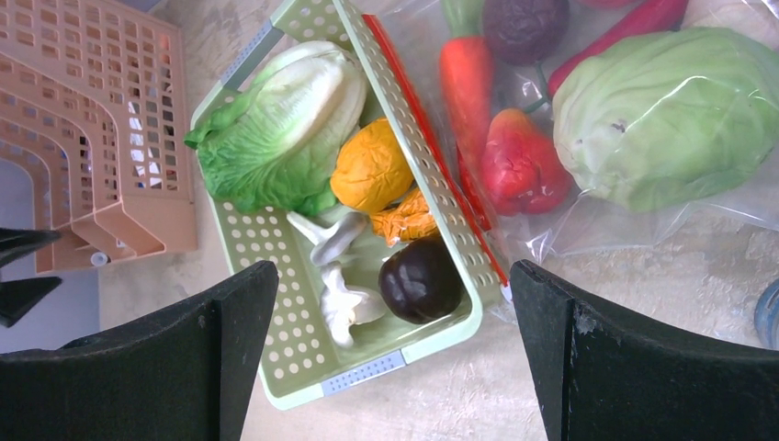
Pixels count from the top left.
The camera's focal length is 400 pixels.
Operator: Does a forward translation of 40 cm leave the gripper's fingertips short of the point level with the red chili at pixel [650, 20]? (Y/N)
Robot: N
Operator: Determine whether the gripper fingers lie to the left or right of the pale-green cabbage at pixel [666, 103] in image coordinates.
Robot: left
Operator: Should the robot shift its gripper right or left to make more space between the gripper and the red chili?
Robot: left
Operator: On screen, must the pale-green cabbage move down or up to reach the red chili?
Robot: up
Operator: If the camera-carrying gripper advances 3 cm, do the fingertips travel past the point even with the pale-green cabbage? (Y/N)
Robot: N
